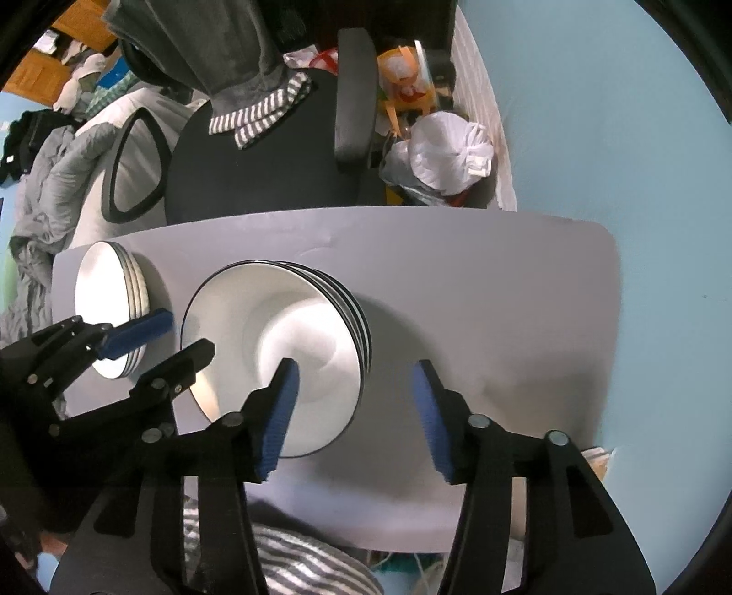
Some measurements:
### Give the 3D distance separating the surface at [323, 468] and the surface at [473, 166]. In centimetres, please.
56.5

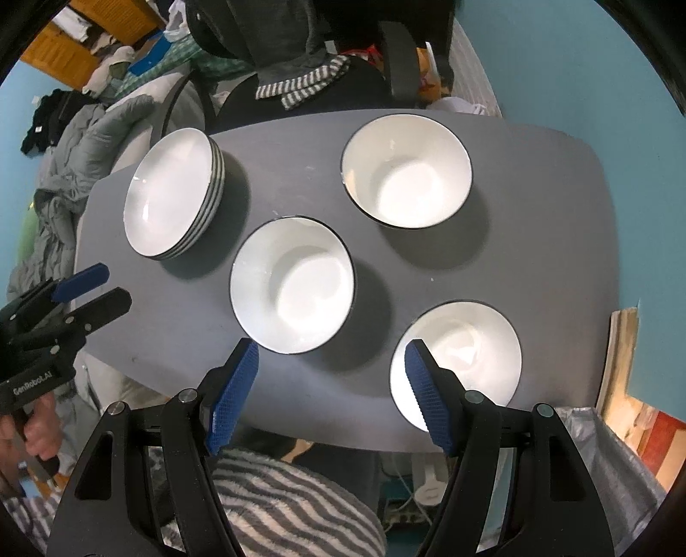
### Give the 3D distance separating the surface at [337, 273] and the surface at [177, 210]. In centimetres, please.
23.0

